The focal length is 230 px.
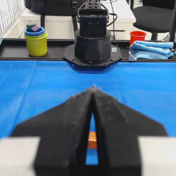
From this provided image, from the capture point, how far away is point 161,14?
1.935m

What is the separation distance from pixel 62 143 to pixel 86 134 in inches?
1.50

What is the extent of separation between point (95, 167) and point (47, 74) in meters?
0.640

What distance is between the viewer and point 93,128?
520 mm

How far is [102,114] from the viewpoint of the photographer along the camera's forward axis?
0.079 m

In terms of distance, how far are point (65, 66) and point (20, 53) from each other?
0.189 meters

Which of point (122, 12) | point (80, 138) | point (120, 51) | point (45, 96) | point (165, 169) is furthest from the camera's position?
point (122, 12)

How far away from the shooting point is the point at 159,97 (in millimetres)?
632

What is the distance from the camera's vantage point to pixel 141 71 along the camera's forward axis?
744 millimetres

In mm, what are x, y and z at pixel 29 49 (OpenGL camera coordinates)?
(-200, 132, -799)

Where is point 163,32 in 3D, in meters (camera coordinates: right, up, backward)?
(0.564, 0.416, -1.736)

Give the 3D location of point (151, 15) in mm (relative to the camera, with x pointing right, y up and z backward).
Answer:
(519, 595, -1913)

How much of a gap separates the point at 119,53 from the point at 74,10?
70.3cm

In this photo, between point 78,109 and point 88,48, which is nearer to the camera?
point 78,109

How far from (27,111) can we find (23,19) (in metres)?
0.924

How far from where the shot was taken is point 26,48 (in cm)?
85.9

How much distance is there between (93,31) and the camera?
72.5 cm

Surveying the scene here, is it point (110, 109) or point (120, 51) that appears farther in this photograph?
point (120, 51)

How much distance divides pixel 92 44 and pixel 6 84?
0.918 ft

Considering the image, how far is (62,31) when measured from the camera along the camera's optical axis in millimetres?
1778

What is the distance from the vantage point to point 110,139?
62 mm

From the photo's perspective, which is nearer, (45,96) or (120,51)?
(45,96)

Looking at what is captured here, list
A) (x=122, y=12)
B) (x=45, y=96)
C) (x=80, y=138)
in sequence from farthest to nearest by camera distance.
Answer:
(x=122, y=12), (x=45, y=96), (x=80, y=138)
